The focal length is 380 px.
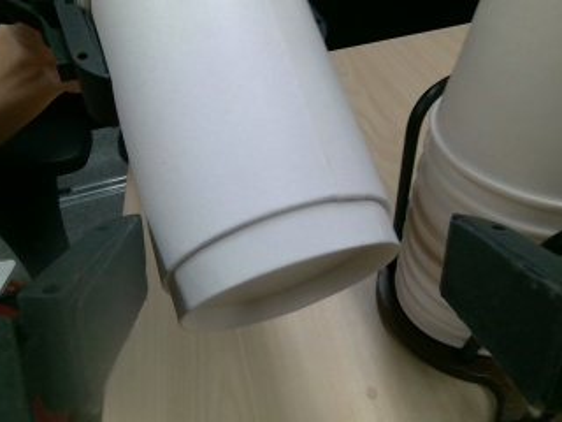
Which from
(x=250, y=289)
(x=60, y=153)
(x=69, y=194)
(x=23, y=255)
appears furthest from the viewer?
(x=69, y=194)

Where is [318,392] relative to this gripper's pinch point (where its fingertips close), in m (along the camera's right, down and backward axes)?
(0.018, 0.095, -0.100)

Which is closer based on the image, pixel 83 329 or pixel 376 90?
pixel 83 329

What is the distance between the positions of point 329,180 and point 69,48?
7.5cm

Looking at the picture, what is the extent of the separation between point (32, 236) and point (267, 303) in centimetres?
47.8

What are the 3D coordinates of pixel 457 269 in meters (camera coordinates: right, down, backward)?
(0.051, 0.017, -0.113)

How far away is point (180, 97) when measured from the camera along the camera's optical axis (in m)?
0.075

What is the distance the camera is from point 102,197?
1.295 metres

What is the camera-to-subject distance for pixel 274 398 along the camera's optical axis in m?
0.212

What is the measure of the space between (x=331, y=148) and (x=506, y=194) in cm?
9.3

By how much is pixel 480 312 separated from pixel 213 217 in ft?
0.258

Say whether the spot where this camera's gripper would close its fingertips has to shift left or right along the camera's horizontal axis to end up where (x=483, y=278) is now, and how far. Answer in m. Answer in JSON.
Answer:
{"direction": "right", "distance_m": 0.050}

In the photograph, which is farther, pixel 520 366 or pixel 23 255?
pixel 23 255

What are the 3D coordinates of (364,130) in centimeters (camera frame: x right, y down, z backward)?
(8.0, -7.7, -37.3)

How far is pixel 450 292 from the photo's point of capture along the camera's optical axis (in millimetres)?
118

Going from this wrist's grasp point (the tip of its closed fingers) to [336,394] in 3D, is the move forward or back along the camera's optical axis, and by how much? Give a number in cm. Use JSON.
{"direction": "forward", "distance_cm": 9.9}

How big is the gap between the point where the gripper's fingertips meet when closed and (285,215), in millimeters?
45

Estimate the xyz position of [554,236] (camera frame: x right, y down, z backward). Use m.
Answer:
(0.088, 0.008, -0.127)

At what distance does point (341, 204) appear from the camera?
7.1cm

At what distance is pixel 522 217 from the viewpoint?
0.457 feet

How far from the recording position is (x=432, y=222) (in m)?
0.175

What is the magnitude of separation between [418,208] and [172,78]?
0.143m

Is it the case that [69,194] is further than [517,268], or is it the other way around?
[69,194]

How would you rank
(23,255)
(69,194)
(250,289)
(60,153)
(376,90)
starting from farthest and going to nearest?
1. (69,194)
2. (23,255)
3. (376,90)
4. (60,153)
5. (250,289)

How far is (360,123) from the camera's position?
1.248ft

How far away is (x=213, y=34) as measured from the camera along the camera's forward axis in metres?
0.086

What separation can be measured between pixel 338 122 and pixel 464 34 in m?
0.499
